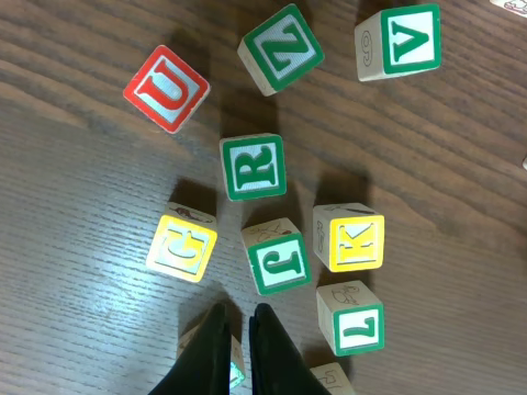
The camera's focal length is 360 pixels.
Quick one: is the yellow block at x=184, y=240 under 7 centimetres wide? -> yes
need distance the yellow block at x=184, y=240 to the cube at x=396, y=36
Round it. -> 14 centimetres
